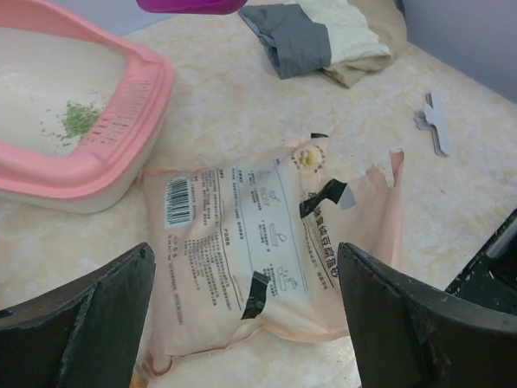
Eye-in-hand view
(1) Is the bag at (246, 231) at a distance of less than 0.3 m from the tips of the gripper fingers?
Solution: yes
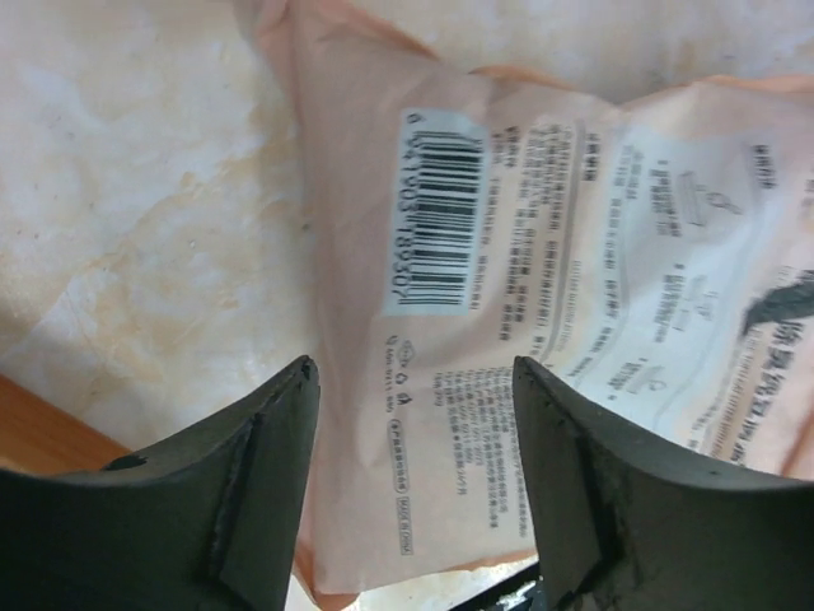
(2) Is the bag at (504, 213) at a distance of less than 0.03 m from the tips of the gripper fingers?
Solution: no
